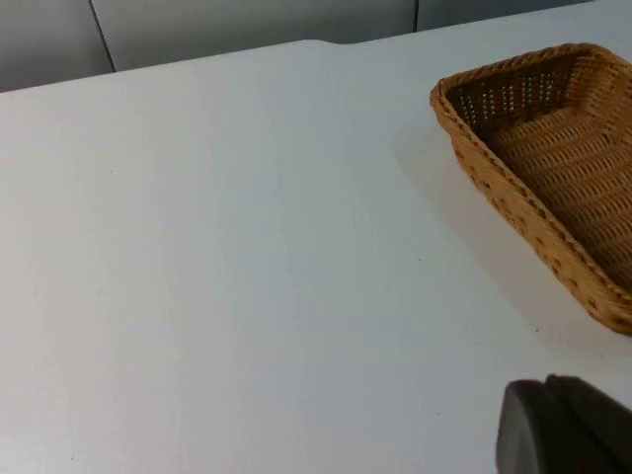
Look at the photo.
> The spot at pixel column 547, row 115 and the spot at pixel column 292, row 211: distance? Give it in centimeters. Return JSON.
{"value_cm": 28.7}
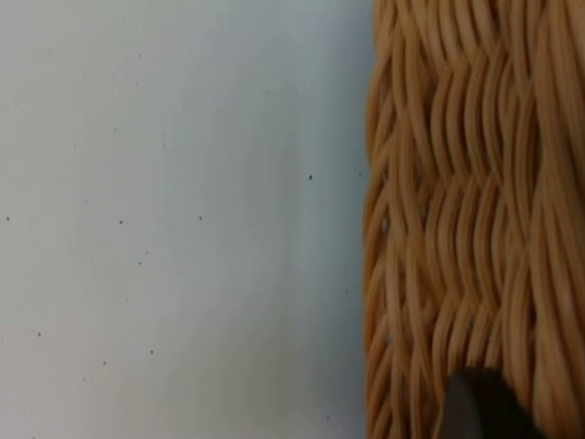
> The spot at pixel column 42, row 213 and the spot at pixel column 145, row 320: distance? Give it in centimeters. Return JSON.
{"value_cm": 4.1}
